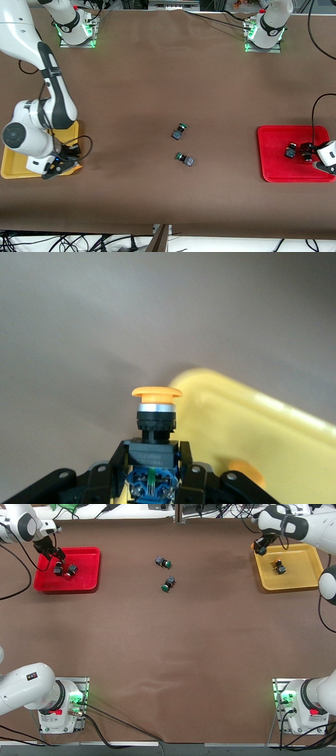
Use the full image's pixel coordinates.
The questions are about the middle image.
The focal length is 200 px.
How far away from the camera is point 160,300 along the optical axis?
0.223 metres

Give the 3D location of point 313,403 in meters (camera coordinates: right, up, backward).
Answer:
(0.165, -0.027, -0.229)

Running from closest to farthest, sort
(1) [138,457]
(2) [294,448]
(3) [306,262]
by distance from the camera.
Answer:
(1) [138,457]
(3) [306,262]
(2) [294,448]

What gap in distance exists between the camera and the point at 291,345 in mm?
223

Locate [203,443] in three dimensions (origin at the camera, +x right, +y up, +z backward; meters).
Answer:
(0.040, -0.077, -0.241)

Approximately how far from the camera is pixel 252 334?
22.4 centimetres

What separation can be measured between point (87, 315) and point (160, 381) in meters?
0.111

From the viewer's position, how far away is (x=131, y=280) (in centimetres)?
22.1

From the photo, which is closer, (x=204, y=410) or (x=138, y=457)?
(x=138, y=457)

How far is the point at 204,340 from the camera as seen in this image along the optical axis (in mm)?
227

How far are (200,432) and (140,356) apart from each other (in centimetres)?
11.3

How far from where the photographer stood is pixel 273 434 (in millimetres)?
236

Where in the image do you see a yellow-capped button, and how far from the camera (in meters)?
(155, 425), 0.141 meters

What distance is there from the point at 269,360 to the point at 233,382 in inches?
2.07

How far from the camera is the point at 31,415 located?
0.811ft

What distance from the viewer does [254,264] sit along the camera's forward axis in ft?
0.704

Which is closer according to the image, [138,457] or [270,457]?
[138,457]
